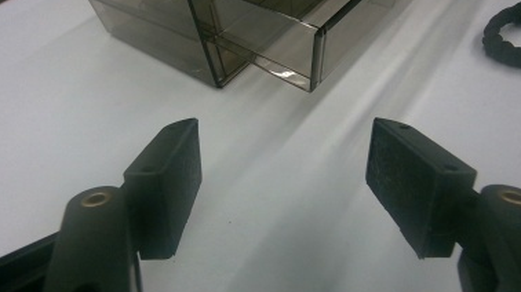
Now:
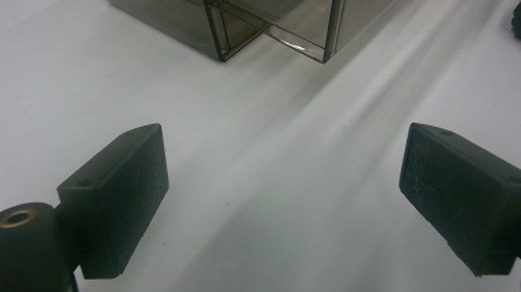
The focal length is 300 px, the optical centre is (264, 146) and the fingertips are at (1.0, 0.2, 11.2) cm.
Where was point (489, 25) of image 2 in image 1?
[463, 43]
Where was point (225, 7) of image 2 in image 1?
[219, 42]
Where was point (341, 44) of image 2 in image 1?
[325, 74]
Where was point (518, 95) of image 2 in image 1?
[490, 110]
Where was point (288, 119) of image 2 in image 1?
[283, 140]
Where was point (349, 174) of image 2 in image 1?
[338, 189]
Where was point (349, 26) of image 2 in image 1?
[331, 58]
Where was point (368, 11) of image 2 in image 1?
[349, 42]
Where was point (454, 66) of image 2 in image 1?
[431, 85]
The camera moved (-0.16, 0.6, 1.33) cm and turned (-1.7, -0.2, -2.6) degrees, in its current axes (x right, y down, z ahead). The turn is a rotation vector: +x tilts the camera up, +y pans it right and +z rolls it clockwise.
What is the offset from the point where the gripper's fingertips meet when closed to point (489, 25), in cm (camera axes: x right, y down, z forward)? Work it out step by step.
In image 1: (463, 43)
Lens distortion: small
With the camera's turn undone = (463, 43) rotated by (1.7, 0.2, 2.6) degrees = (471, 42)
Parallax in x = 471 − 489 = -18 px
Pixels from centre = 471 − 264 = 207 px
Depth = (focal length × move right − pixels from centre × move ahead) / parallax = (300 × (-0.16) − 207 × 1.33) / (-18) = (-48 − 275.31) / (-18) = -323.31 / (-18) = 18.0 cm
Right of the camera ≈ 13.7 cm
Down from the camera ≈ -7.3 cm
From the fingertips = (right, down, depth) − fingertips = (13.7, -7.3, 18.0) − (1.0, 0.2, 11.2) = (12.7, -7.5, 6.8) cm
Between the fingers? no
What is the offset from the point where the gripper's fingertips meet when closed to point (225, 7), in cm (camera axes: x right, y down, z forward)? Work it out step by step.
In image 1: (219, 42)
Lens distortion: small
With the camera's turn undone = (219, 42) rotated by (1.7, 0.2, 2.6) degrees = (225, 30)
Parallax in y = 30 − 7 = 23 px
Pixels from centre = 30 − 146 = -116 px
Depth = (focal length × move down − pixels from centre × move ahead) / parallax = (300 × 0.6 − (-116) × 1.33) / 23 = (180 − (-154.28)) / 23 = 334.28 / 23 = 14.5 cm
Right of the camera = (x − centre x) × depth / focal length = (225 − 264) × 14.5 / 300 = -1.9 cm
Down from the camera = (y − centre y) × depth / focal length = (7 − 146) × 14.5 / 300 = -6.7 cm
From the fingertips = (right, down, depth) − fingertips = (-1.9, -6.7, 14.5) − (1.0, 0.2, 11.2) = (-2.9, -6.9, 3.3) cm
Between the fingers? no
